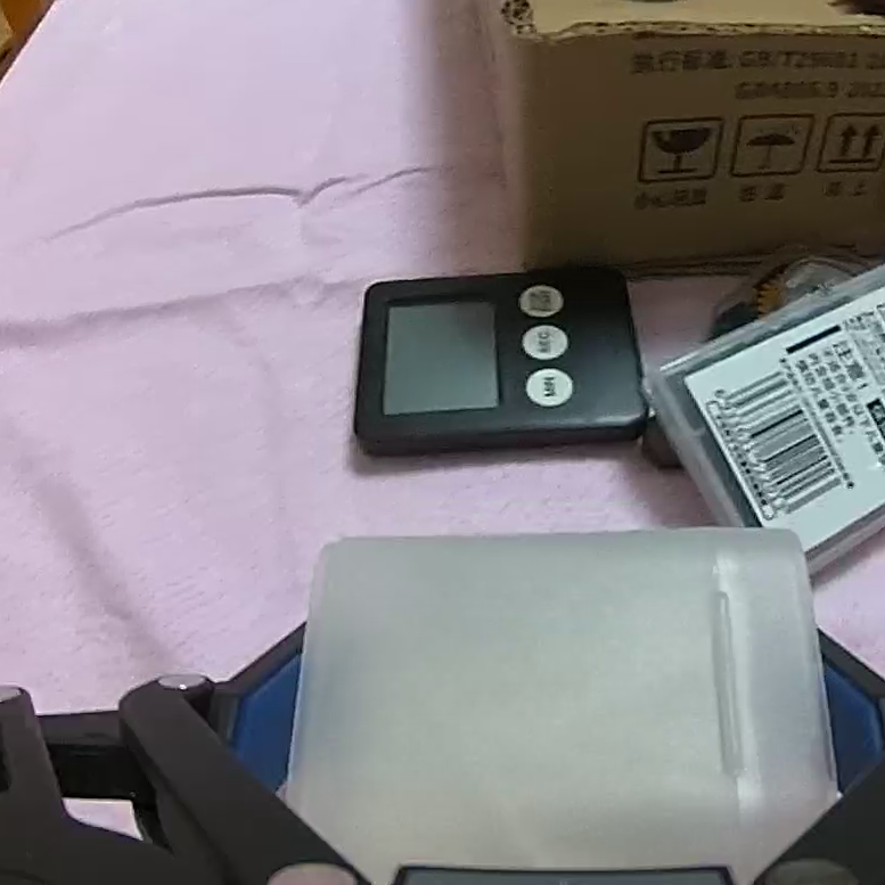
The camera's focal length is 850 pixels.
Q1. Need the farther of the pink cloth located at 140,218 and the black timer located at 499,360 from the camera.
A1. the pink cloth

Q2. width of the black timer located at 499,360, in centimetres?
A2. 6.9 centimetres

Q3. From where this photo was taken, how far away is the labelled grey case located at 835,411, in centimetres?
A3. 18.2 centimetres

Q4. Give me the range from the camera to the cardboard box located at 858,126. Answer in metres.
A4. 0.196 metres

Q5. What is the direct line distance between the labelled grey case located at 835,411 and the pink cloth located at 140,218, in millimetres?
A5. 215 millimetres

